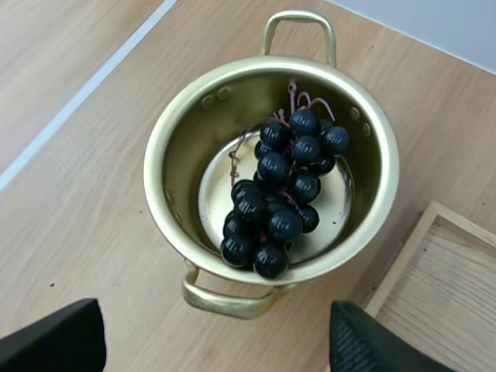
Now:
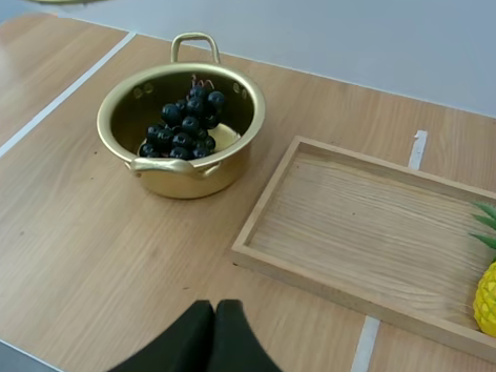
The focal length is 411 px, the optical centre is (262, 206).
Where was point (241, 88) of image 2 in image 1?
[363, 119]
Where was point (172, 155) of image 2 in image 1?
[246, 247]
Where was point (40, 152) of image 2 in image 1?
[80, 156]
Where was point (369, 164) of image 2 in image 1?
out of view
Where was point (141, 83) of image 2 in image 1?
[214, 88]
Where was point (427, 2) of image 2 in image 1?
out of view
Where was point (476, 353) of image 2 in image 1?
out of view
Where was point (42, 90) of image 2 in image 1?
[88, 47]
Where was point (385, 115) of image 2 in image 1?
out of view
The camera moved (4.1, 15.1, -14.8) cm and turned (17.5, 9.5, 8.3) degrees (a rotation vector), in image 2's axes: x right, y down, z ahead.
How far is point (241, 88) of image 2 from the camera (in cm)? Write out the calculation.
Match in image 1: (363, 119)
Lens distortion: small
With the camera's turn undone = (363, 119) rotated by (-17.5, -9.5, -8.3) degrees = (287, 238)
Parallax in y = 238 − 88 = 150 px
Pixels from centre = 238 − 206 = 32 px
Depth = (focal length × move down − pixels from centre × move ahead) ÷ parallax = (411 × 15.1 − 32 × (-14.8)) ÷ 150 = (6206.1 − (-473.6)) ÷ 150 = 6679.7 ÷ 150 = 44.5 cm
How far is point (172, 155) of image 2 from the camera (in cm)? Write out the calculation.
Match in image 1: (246, 247)
Lens distortion: small
With the camera's turn undone = (246, 247) rotated by (-17.5, -9.5, -8.3) degrees = (189, 392)
Parallax in y = 392 − 155 = 237 px
Pixels from centre = 392 − 206 = 186 px
Depth = (focal length × move down − pixels from centre × move ahead) ÷ parallax = (411 × 15.1 − 186 × (-14.8)) ÷ 237 = (6206.1 − (-2752.8)) ÷ 237 = 8958.9 ÷ 237 = 37.8 cm
